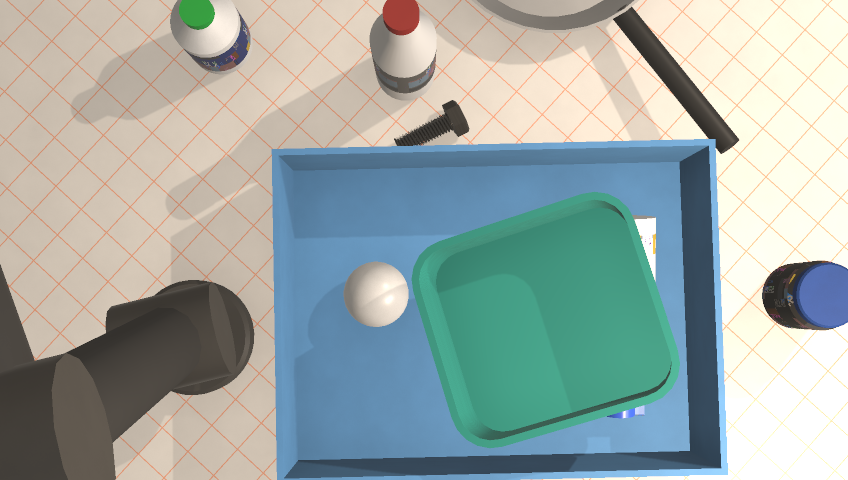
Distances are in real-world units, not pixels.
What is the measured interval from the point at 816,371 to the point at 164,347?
25.67 inches

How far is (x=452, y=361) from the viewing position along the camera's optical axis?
3.285 ft

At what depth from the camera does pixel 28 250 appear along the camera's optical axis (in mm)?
1126

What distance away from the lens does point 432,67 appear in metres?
1.05

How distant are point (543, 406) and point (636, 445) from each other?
155 millimetres

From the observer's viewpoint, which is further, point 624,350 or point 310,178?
point 310,178

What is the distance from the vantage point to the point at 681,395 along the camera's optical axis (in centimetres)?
111.5

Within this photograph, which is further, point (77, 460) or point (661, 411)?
point (661, 411)

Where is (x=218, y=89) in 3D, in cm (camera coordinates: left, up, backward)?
(20.8, 15.2, -113.5)

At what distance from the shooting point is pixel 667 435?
3.650 ft

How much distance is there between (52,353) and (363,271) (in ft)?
1.07

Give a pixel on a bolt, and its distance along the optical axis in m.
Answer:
(437, 126), 1.111 m

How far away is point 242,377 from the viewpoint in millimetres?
1118

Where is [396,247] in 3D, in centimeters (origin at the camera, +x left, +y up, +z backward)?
(2.8, -0.8, -112.3)

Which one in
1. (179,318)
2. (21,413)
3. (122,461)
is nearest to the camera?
(21,413)

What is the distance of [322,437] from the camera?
3.649 ft

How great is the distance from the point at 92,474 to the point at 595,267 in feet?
1.84

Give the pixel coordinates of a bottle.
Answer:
[403,50]

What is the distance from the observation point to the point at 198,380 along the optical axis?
0.99 meters
